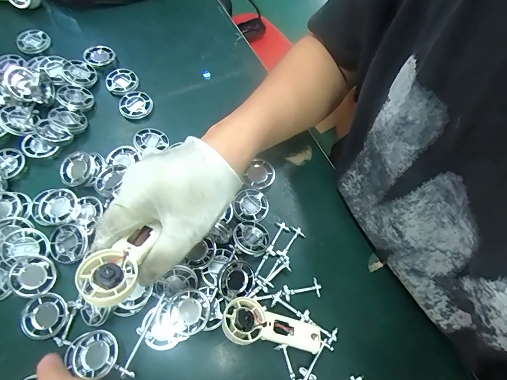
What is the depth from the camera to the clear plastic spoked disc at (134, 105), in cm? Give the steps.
Edges: (118, 105), (153, 105)
True size across the line of sight ≈ 4.4 cm
Apparent size = 153 - 118 = 35 px
Focal length ≈ 320 px
Distance = focal length × true size / apparent size = 320 × 4.4 / 35 = 40.2 cm
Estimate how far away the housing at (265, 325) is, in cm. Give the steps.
Edges: (222, 318), (320, 330)
True size across the line of sight ≈ 9.1 cm
Apparent size = √((320 - 222)² + (330 - 318)²) = 99 px
Distance = focal length × true size / apparent size = 320 × 9.1 / 99 = 29.4 cm
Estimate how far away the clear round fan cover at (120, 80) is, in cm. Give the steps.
Edges: (105, 82), (139, 82)
True size across the line of sight ≈ 4.4 cm
Apparent size = 139 - 105 = 34 px
Distance = focal length × true size / apparent size = 320 × 4.4 / 34 = 41.4 cm
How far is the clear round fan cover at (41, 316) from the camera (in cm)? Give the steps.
Edges: (21, 316), (69, 316)
True size across the line of sight ≈ 4.4 cm
Apparent size = 69 - 21 = 48 px
Distance = focal length × true size / apparent size = 320 × 4.4 / 48 = 29.3 cm
